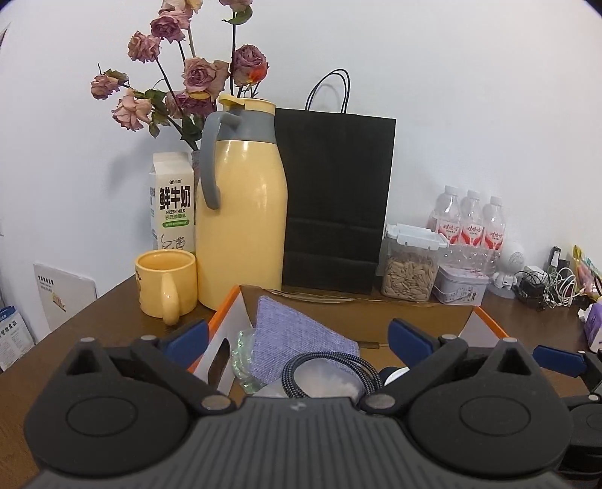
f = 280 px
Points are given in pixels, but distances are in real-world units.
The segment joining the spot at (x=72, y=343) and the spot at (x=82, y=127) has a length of 70.1 centimetres.
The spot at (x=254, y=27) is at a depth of 49.7 centimetres.
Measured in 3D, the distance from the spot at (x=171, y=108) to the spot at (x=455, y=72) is 62.6 centimetres.
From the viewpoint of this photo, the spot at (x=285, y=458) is 4.2 centimetres away.
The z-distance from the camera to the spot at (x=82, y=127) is 60.3 centimetres.
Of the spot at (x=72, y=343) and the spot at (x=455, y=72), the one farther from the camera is the spot at (x=455, y=72).
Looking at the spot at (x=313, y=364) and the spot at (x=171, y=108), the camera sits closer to the spot at (x=313, y=364).
